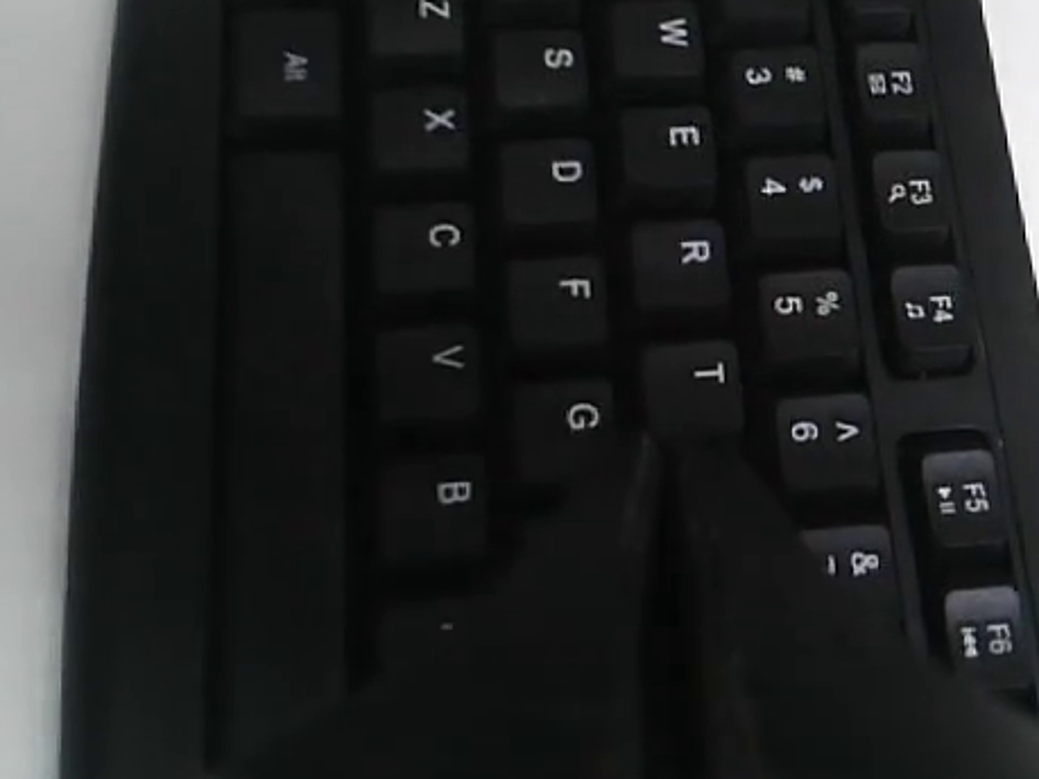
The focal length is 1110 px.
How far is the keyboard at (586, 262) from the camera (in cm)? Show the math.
Actual span ≈ 14.3 cm
Endpoints: (89, 307), (1020, 223)
Span in pixels = √((1020 − 89)² + (307 − 223)²) = 935 px
Depth = focal length × actual span ÷ span in pixels = 1110 × 14.3 ÷ 935 = 17.0 cm
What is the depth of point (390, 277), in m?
0.163
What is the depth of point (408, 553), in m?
0.152
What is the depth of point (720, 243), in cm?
17.0
